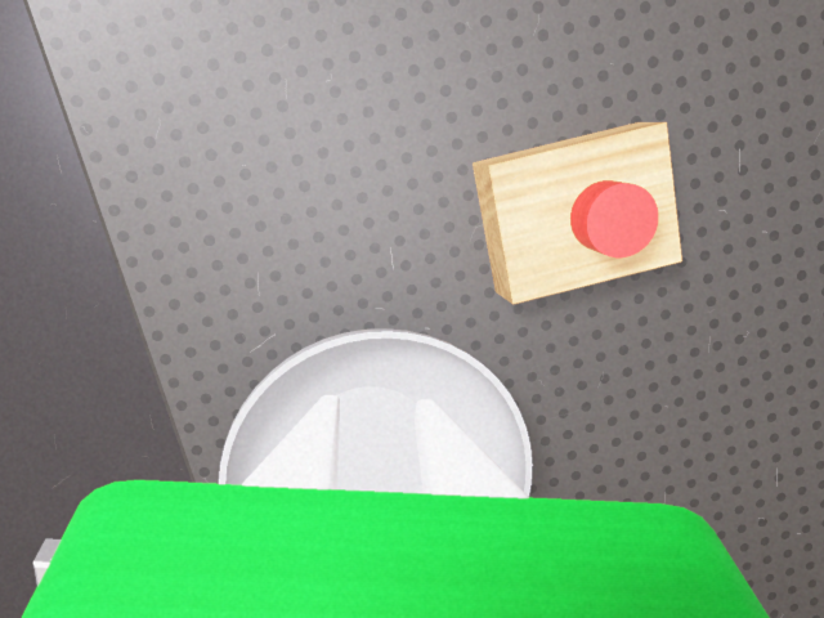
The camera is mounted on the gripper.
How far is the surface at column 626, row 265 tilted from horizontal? 0°
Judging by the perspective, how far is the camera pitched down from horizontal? 72°
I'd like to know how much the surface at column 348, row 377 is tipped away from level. 24°
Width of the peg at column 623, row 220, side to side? 1.1 inches
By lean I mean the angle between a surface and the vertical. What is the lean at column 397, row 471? 90°
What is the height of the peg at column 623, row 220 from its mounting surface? 0.6 inches
